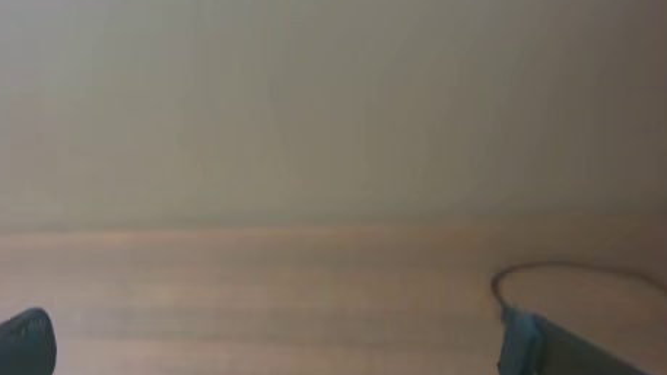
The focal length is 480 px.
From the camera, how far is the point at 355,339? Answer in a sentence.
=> The z-distance from the camera to the point at 355,339 is 0.428 meters.
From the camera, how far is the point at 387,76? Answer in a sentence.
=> The z-distance from the camera to the point at 387,76 is 0.575 meters.
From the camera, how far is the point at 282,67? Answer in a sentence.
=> The z-distance from the camera to the point at 282,67 is 0.582 meters.
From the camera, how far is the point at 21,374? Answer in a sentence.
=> The z-distance from the camera to the point at 21,374 is 0.079 meters.
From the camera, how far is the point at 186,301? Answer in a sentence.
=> The z-distance from the camera to the point at 186,301 is 0.504 meters.
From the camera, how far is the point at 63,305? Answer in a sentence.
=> The z-distance from the camera to the point at 63,305 is 0.515 meters.
